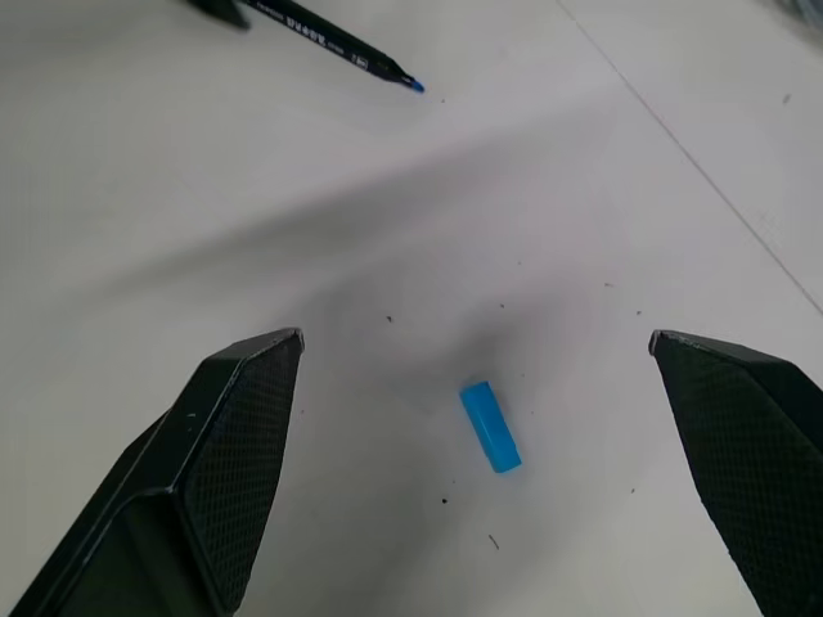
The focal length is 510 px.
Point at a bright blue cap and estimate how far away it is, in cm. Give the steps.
Position in the image: (479, 399)
Opposite edges: (472, 385), (510, 470)
Size in pixels = sqrt((510 - 472)^2 + (470 - 385)^2) = 93 px
True size: about 3.2 cm
Distance from the camera = focal length * true size / size in pixels = 510 * 3.2 / 93 = 17.5 cm
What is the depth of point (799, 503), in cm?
6.3
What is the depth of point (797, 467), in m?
0.063
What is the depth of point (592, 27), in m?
0.323
